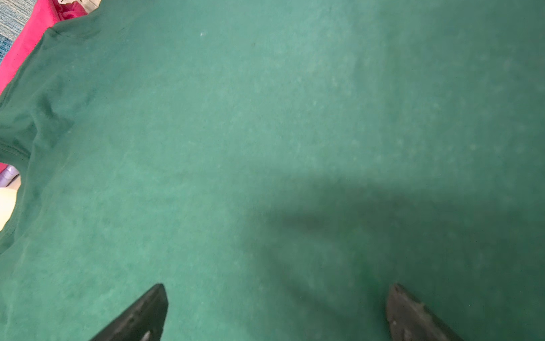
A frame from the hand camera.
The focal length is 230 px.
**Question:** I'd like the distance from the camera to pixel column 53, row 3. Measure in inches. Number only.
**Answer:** 13.5

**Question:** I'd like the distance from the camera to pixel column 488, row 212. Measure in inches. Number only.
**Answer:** 3.5

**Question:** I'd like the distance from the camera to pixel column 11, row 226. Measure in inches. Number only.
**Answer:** 12.5

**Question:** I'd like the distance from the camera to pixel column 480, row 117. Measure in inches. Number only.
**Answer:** 3.8

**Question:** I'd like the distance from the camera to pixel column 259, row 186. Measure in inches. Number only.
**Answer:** 5.6

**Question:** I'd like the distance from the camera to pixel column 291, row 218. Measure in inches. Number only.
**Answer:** 5.0

